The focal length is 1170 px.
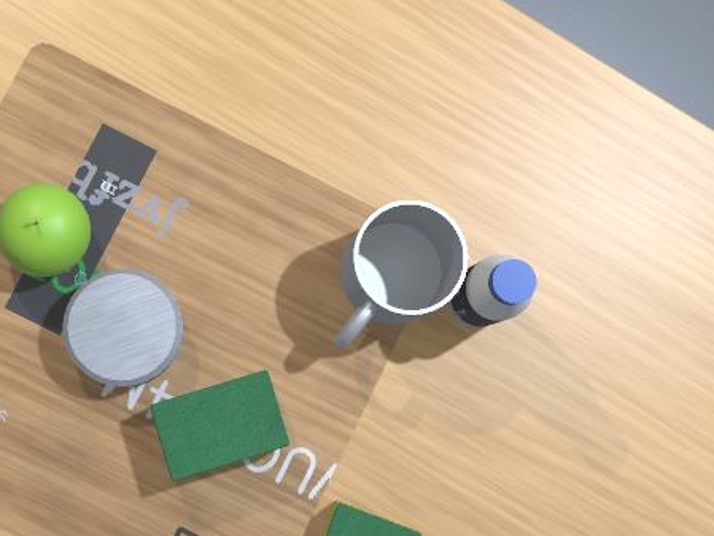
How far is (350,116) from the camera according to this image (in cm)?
90.6

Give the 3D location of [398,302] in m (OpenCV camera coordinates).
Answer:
(0.031, 0.027, 0.888)

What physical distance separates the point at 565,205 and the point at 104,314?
0.364 metres

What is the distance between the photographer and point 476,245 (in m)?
0.906

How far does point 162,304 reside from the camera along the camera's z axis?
83.7 centimetres

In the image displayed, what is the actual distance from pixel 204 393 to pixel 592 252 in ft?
1.056

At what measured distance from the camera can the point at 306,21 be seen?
2.990ft

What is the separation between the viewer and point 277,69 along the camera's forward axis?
2.966ft

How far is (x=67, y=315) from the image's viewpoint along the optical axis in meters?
0.829

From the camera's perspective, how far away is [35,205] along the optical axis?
0.809m

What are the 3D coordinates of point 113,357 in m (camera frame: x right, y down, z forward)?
(-0.174, 0.064, 0.828)

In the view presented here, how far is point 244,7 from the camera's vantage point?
0.907 m

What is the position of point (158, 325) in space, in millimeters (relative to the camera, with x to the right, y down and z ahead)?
(-143, 41, 835)

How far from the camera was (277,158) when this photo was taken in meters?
0.896
